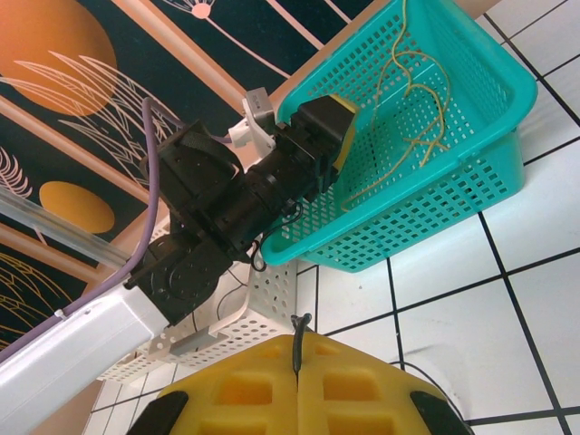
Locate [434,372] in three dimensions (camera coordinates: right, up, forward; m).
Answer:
(0.115, -0.120, 0.282)

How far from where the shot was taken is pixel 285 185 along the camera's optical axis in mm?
339

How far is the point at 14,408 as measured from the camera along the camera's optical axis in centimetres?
25.6

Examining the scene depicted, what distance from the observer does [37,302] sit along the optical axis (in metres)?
0.814

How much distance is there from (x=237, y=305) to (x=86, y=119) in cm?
47.7

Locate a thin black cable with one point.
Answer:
(298,338)

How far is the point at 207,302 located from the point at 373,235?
0.352 metres

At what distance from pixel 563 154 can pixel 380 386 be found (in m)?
0.333

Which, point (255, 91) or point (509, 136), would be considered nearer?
point (509, 136)

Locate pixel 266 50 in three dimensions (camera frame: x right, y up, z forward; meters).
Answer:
(-0.037, 0.275, 0.573)

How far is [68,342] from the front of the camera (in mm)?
266

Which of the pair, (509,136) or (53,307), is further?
(53,307)

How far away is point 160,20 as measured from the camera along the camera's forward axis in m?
0.550

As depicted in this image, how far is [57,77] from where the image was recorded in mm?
629

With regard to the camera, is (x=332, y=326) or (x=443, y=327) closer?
(x=443, y=327)

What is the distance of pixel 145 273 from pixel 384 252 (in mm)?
229

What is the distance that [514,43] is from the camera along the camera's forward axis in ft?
1.382

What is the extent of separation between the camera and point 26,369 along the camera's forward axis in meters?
0.256
